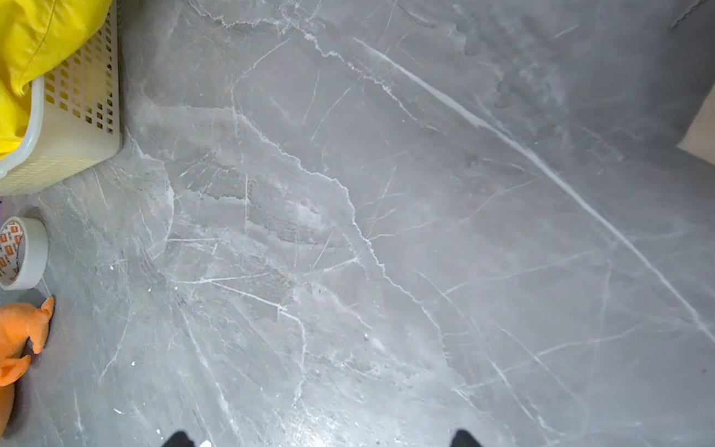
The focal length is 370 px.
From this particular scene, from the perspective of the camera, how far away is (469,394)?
0.23 meters

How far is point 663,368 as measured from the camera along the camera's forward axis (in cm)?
20.4

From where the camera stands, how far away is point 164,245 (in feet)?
1.17

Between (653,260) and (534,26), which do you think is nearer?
(653,260)

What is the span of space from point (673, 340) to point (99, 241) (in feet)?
1.65

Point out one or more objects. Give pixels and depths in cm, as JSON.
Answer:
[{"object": "basket", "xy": [79, 108], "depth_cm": 34.3}]

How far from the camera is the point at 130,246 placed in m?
0.38

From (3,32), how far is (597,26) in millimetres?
430

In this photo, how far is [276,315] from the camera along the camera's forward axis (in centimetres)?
29.5

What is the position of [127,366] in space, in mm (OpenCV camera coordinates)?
(-243, 142, 357)

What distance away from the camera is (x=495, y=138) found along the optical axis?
9.83 inches

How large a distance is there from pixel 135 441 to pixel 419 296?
1.050ft

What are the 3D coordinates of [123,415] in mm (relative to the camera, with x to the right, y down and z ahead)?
(-244, 188, 351)

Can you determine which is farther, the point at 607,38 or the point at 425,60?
the point at 425,60

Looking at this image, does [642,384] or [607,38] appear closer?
[642,384]

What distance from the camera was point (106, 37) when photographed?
1.306ft

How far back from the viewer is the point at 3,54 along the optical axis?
0.910 feet

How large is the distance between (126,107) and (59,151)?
9.6 centimetres
